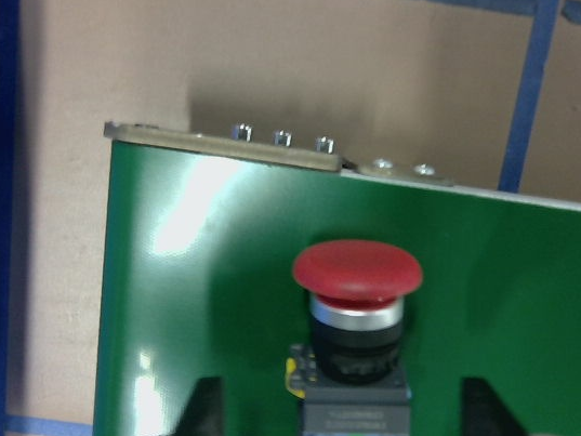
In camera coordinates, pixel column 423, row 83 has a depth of 22.9 centimeters.
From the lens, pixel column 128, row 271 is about 17.9 centimeters away.
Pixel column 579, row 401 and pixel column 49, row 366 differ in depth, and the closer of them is pixel column 579, row 401.
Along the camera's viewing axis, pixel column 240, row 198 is 17.2 centimeters out.
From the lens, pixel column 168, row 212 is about 17.4 centimeters away.
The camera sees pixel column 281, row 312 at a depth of 18.0 centimeters.
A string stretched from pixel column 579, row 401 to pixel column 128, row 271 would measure 17.2 centimeters.
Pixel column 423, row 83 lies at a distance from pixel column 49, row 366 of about 23.3 centimeters.
